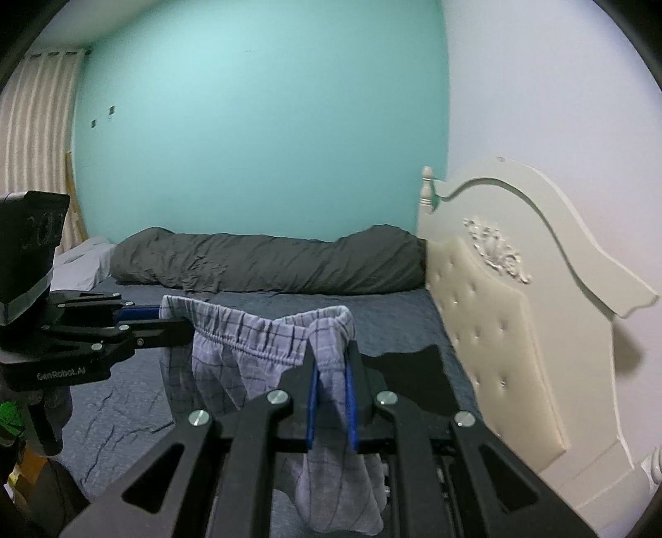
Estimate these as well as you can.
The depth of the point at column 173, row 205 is 1216 millimeters.
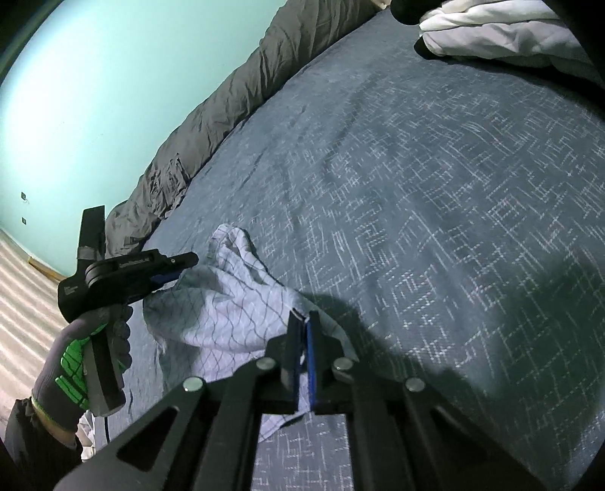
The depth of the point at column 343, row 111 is 247 millimeters.
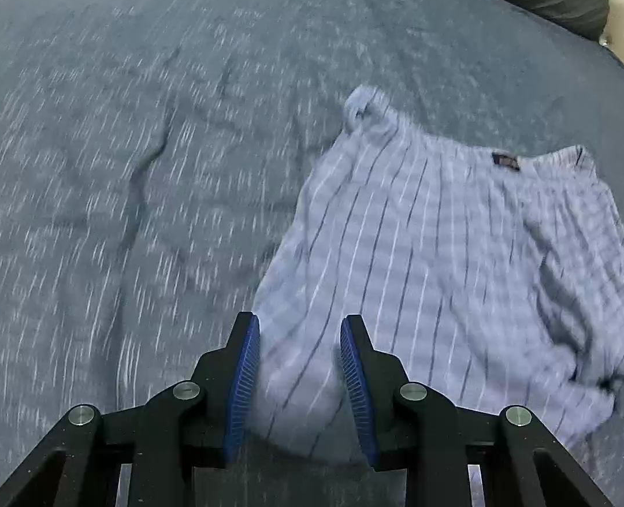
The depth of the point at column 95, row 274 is 148 millimeters.
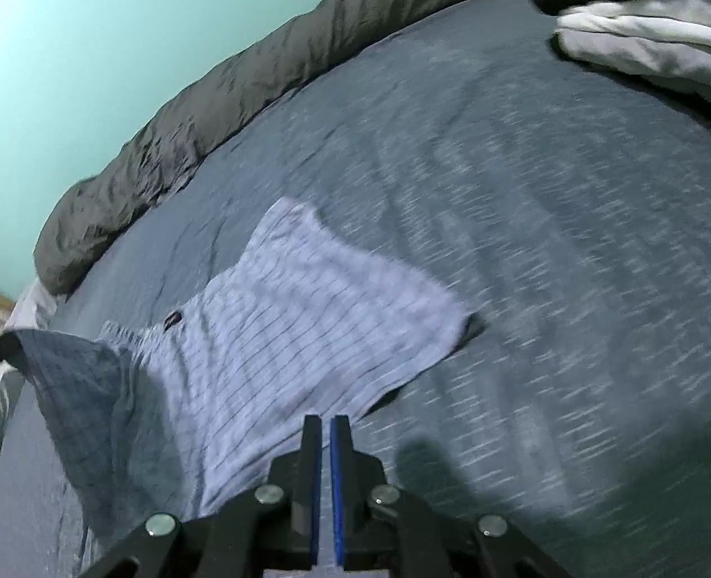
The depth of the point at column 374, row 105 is 414 millimeters.
